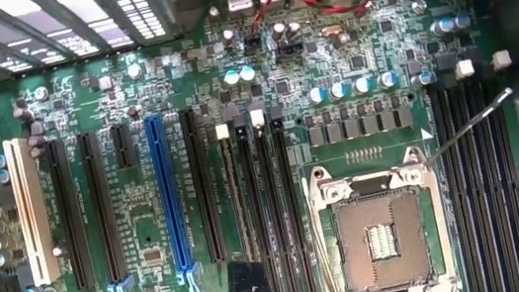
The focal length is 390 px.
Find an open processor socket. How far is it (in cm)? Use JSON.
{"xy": [382, 239], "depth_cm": 22.7}
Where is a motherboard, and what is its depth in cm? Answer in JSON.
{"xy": [148, 247], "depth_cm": 23.5}
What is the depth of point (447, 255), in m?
0.225
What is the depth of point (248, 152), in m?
0.225
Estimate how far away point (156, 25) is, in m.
0.201
